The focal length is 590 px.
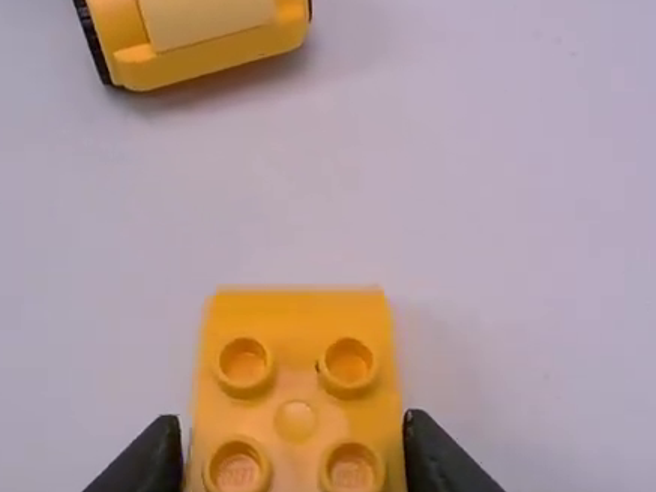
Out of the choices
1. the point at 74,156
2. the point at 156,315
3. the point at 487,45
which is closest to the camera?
the point at 156,315

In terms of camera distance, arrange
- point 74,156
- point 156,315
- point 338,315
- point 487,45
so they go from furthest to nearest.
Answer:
point 487,45 > point 74,156 > point 156,315 > point 338,315

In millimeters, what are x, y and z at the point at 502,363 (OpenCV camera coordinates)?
(34, 23, 117)

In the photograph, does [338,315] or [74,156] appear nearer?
[338,315]

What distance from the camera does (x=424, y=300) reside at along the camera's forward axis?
4.91 inches

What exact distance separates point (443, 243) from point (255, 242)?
42 mm

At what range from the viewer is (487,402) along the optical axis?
0.368 feet

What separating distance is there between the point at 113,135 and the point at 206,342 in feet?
0.272

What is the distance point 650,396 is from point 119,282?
108 mm

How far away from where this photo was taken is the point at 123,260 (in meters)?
0.129

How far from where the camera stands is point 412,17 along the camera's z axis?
18.5 cm

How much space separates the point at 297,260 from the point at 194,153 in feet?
0.140

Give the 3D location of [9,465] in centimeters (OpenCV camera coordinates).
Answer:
(-5.7, 4.0, 10.3)

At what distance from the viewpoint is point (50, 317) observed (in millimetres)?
120

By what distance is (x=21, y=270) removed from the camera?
12.7 cm

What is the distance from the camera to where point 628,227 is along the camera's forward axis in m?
0.137

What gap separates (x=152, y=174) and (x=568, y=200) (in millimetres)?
100

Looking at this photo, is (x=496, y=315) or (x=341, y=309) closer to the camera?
(x=341, y=309)

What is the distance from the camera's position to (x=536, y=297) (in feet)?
0.413

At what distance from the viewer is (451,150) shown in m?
0.150

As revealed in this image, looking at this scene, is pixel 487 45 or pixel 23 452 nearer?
pixel 23 452

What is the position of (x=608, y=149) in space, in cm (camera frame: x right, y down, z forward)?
(7.0, -2.4, 15.2)

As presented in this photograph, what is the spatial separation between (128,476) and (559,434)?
7.6 centimetres
